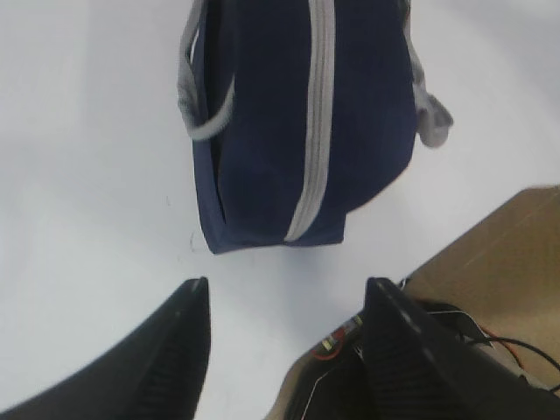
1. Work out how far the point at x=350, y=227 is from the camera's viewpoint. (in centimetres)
Approximately 46.2 centimetres.
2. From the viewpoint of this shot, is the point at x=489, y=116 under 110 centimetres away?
yes
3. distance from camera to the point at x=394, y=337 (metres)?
Approximately 0.093 metres.
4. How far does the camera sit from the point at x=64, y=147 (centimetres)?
Around 46.2 centimetres.
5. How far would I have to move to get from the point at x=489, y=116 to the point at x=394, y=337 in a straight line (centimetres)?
Roughly 48.1 centimetres in a straight line.
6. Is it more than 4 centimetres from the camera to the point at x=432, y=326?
yes
